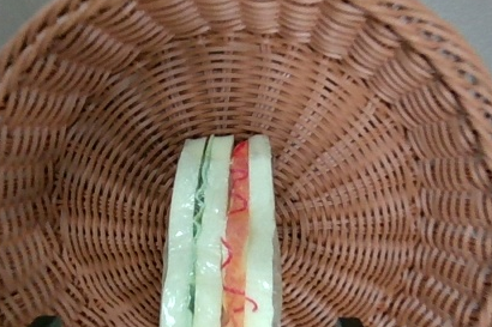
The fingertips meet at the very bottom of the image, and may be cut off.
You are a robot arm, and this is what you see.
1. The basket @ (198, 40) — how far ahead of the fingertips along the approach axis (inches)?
Approximately 4.1 in
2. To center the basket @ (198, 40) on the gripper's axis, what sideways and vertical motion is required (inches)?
Left 0.3 in, up 4.3 in
